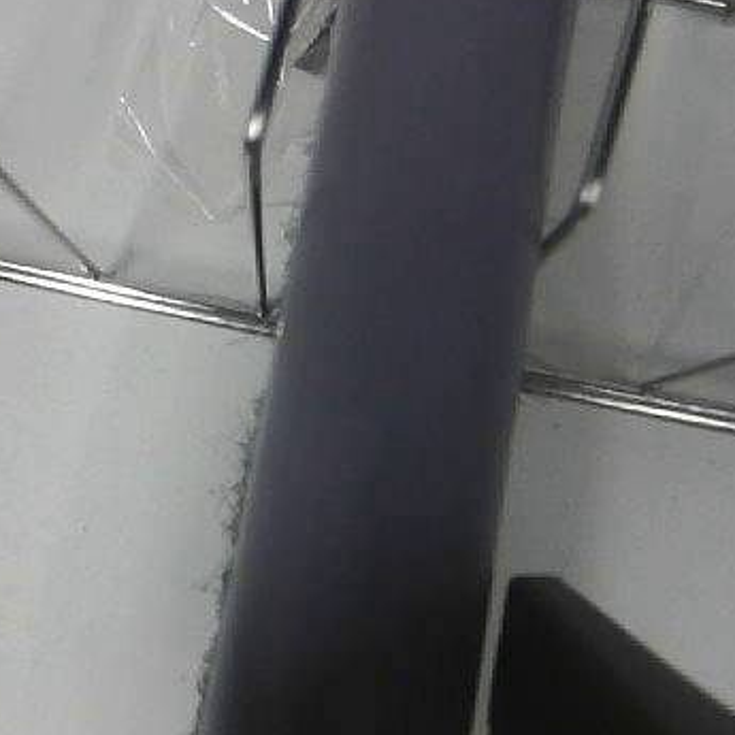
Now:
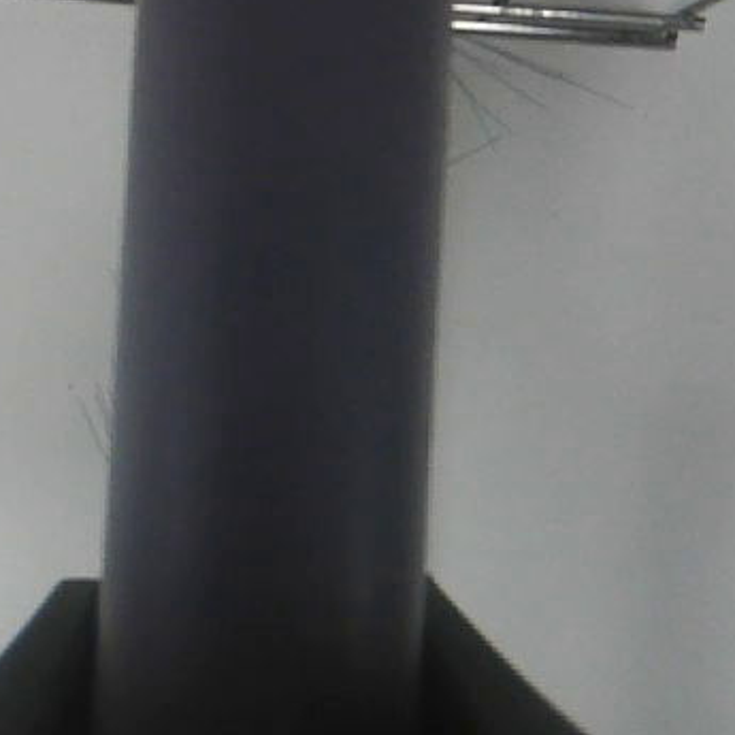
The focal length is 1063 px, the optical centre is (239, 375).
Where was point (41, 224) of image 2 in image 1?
[182, 524]
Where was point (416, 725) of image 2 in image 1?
on the gripper
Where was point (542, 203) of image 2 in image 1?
[679, 588]
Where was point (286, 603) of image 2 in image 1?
moved
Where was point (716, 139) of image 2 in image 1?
out of view
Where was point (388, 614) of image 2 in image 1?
on the gripper
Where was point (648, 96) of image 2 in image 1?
out of view
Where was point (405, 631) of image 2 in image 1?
on the gripper
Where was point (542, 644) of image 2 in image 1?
out of view
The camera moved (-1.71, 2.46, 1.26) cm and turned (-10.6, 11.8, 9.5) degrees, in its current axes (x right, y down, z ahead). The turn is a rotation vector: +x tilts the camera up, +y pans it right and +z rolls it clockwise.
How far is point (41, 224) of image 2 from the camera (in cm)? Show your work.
Match in image 1: (182, 524)
Lens distortion: small
Without the rotation = (182, 524) rotated by (10.6, -11.8, -9.5) degrees = (-31, 354)
Parallax in y = 354 - 224 = 130 px
Pixels from centre = 354 - 375 = -21 px
Depth = (focal length * move down - pixels from centre * move ahead) / parallax = (1063 * 2.46 - (-21) * 1.26) / 130 = (2614.98 - (-26.46)) / 130 = 2641.44 / 130 = 20.3 cm
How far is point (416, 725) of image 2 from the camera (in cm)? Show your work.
Match in image 1: it moves with the camera, so can't triangulate
Estimated depth ~ 9.6 cm
